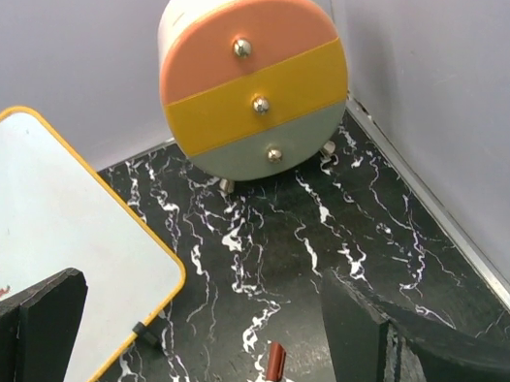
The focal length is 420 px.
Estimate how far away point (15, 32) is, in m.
0.642
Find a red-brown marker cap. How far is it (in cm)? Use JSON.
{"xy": [277, 352], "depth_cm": 43.1}
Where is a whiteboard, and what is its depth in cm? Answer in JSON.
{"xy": [6, 214], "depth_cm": 44.0}
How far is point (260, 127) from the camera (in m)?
0.536
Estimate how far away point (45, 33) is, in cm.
65.0
